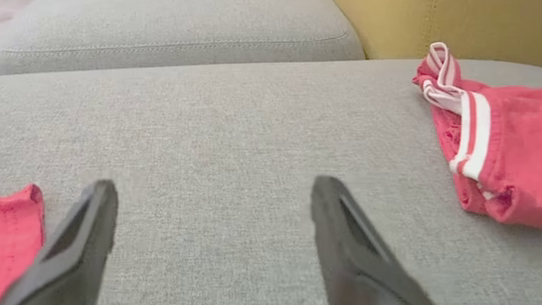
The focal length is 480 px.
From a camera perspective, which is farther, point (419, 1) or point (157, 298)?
point (419, 1)

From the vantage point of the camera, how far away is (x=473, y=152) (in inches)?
11.25

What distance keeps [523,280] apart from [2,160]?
0.299 meters

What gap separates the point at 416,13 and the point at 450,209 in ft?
1.405

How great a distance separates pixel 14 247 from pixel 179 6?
56.7 cm

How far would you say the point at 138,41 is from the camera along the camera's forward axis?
0.651 meters

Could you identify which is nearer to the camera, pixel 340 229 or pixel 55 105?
pixel 340 229

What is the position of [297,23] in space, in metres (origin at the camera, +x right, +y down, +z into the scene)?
(0.037, -0.186, 0.708)

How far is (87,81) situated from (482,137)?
12.61 inches

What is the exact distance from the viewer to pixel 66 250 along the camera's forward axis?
0.082 m

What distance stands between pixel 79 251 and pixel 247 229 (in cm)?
17.2

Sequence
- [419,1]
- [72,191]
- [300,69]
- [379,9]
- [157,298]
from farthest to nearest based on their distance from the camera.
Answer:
[379,9] → [419,1] → [300,69] → [72,191] → [157,298]

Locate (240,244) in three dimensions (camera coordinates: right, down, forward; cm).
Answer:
(-1.6, 4.7, 24.2)

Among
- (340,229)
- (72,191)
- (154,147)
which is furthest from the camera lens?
(154,147)

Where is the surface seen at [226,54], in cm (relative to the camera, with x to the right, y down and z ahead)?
(-6.2, -13.6, 66.4)

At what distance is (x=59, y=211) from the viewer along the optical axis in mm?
250

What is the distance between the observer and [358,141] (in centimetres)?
33.3

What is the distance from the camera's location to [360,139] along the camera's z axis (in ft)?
1.101

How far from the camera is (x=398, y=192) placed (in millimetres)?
288

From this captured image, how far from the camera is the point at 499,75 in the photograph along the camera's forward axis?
48.9 cm

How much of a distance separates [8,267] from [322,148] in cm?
20.0

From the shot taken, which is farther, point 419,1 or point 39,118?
point 419,1

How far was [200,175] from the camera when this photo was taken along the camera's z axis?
0.943 feet
